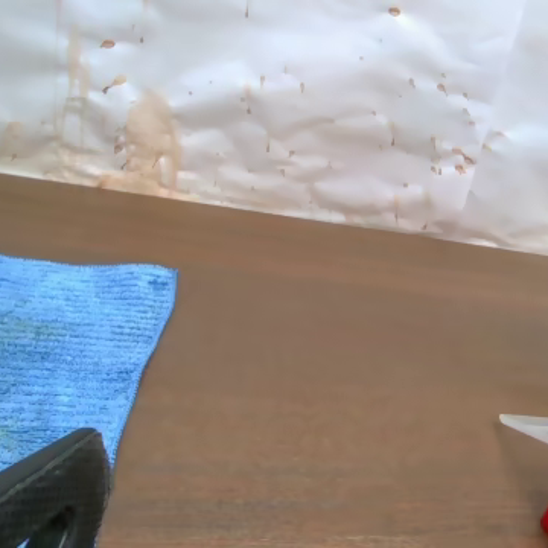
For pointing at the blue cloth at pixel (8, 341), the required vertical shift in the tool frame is down.
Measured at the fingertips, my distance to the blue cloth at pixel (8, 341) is 12.9 in.
